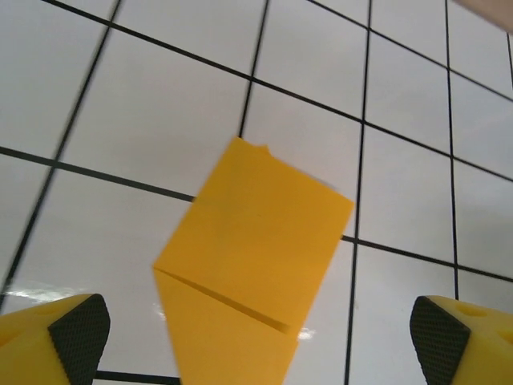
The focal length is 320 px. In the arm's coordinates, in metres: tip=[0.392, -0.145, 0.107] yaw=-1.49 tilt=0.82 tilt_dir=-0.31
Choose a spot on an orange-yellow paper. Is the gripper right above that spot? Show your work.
Orange-yellow paper: pixel (243, 264)
Going straight down, the gripper lands at: (193, 298)
Gap right in the picture: about 0.030 m
Gap up in the picture: about 0.020 m
Picture right, in the arm's axes = (cos(yaw), sin(yaw)) = (cos(-1.49), sin(-1.49)) = (0.081, -0.997)
Picture up, in the arm's axes = (-sin(yaw), cos(yaw)) = (0.997, 0.081)
Move = gap right * picture right + gap up * picture up = 0.030 * (0.081, -0.997) + 0.020 * (0.997, 0.081) = (0.022, -0.028) m
Goal = tip + move = (0.392, -0.145) + (0.022, -0.028) = (0.414, -0.173) m
Length of the move = sqrt(0.022^2 + (-0.028)^2) = 0.036 m
Lined up (within 0.02 m)? 0.036 >= 0.02, so no
